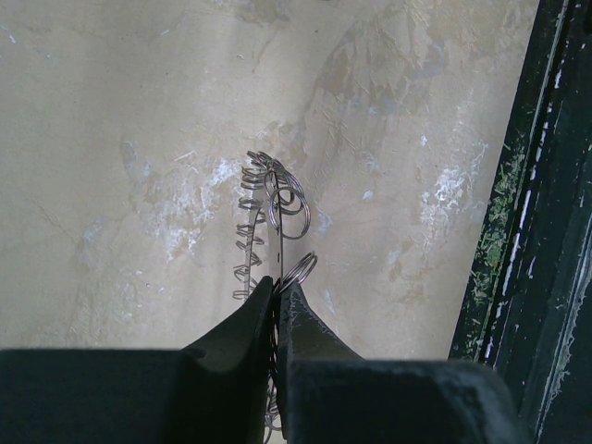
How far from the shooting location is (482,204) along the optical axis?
1.063ft

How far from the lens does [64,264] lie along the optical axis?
0.329 meters

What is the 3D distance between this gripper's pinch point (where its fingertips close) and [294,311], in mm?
47

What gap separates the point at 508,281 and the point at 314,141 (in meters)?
0.217

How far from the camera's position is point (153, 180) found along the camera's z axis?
327 mm

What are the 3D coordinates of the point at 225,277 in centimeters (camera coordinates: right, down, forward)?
(-6.8, 4.8, 32.7)

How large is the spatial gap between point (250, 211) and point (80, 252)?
161 mm

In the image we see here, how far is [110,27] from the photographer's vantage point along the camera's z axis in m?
0.326

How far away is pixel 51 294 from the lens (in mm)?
329

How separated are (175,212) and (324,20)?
0.721 ft

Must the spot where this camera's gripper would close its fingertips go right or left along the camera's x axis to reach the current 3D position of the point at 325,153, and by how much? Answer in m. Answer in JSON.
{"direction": "right", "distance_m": 0.030}

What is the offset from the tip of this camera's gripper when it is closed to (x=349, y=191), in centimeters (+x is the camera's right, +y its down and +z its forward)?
(5.2, -5.5, 17.7)

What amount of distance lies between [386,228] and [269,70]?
0.580 feet

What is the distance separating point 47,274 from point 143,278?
9.1 centimetres

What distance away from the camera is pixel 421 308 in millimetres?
326

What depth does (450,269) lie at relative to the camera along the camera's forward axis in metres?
0.325

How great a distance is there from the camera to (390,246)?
0.325m

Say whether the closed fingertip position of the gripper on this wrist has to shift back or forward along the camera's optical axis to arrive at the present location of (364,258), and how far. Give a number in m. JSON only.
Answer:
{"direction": "forward", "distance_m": 0.177}

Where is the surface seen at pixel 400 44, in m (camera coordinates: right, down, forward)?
(0.091, -0.163, 0.323)

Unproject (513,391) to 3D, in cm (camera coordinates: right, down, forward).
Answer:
(19.3, 15.1, 32.2)

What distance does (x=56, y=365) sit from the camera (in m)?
0.031

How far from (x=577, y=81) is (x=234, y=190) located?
32.2cm
